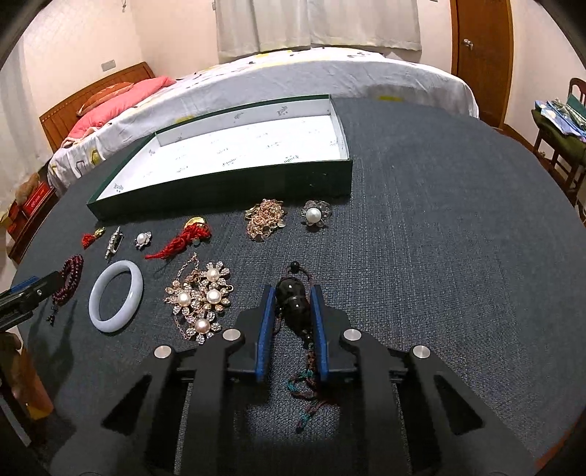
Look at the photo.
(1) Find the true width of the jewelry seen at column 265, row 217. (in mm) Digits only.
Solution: 32
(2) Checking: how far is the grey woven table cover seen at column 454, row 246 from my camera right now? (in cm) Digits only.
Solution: 13.7
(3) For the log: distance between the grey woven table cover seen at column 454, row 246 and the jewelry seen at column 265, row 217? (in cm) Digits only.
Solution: 14.8
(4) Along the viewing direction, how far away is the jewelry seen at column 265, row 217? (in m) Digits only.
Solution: 0.172
